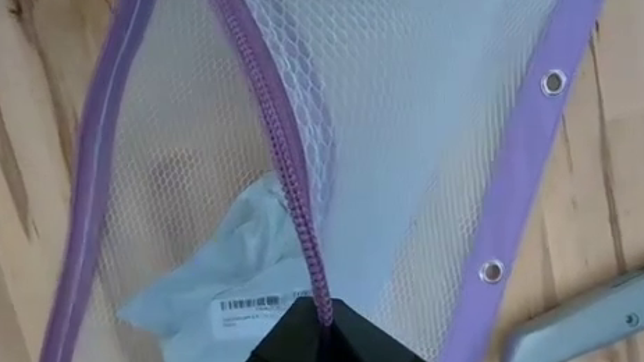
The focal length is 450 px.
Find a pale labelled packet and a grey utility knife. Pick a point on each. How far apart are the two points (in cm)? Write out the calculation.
Pale labelled packet: at (232, 305), depth ≈ 24.2 cm
Grey utility knife: at (615, 312), depth ≈ 24.8 cm
Gap in the image plane ≈ 21.3 cm
Depth gap = 24.8 − 24.2 = 0.6 cm
Straight-line distance = √(gap in the image plane² + depth gap²) = √(21.3² + 0.6²) = 21.3 cm
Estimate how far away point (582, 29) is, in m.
0.245
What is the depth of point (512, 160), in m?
0.247
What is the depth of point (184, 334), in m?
0.248
